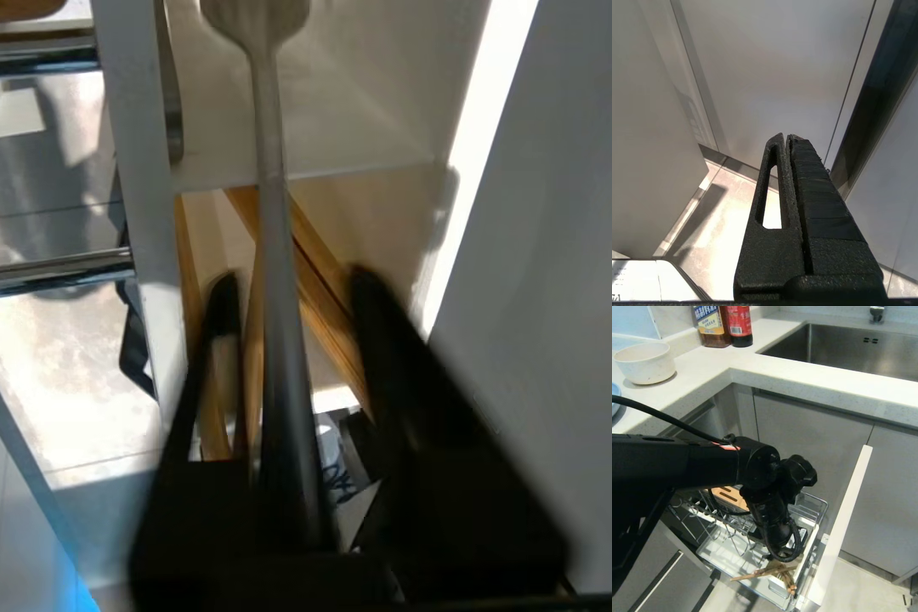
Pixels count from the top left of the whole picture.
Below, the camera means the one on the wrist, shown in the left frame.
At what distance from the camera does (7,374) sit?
3.005 feet

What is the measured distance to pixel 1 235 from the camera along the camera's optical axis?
0.76 m

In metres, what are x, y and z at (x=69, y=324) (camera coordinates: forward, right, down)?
(0.890, -0.394, 0.032)

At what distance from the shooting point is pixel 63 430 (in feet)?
3.43

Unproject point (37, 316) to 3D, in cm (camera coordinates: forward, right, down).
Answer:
(85.8, -43.6, 1.6)

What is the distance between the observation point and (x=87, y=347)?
0.93 m

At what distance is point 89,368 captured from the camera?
962 mm

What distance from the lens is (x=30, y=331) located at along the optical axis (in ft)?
2.87

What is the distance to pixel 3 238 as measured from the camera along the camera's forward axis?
2.503ft

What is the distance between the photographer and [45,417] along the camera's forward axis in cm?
101.0
